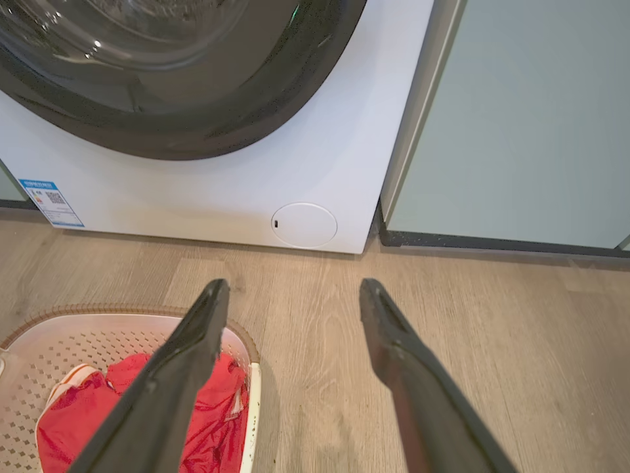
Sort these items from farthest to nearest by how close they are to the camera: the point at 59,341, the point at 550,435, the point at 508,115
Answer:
1. the point at 550,435
2. the point at 508,115
3. the point at 59,341

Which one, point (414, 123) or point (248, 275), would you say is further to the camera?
point (248, 275)

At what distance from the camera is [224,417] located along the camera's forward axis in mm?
373

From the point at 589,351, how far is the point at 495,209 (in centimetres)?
29.0

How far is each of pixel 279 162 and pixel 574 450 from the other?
0.57 metres

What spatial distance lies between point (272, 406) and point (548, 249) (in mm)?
553

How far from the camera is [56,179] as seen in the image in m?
0.48

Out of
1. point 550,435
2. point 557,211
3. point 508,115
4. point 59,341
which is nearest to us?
point 59,341

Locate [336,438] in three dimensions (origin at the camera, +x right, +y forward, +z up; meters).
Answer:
(0.028, 0.429, -0.270)

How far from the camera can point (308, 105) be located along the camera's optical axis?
1.237 ft

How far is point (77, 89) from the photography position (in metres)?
0.35

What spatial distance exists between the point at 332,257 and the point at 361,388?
0.24 metres

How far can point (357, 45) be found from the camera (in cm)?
32.8

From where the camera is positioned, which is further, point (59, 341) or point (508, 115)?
point (508, 115)

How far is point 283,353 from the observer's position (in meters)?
0.50

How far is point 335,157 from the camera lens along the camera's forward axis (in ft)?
1.43

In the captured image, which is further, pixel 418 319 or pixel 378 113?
pixel 418 319

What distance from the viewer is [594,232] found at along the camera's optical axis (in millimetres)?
571

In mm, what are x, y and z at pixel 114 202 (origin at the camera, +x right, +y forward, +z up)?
(-342, 520, 57)

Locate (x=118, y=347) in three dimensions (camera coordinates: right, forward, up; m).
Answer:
(-0.250, 0.387, -0.142)

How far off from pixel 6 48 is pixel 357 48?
0.39 metres

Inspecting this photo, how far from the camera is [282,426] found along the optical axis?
433mm

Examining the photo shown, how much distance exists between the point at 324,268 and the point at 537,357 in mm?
374
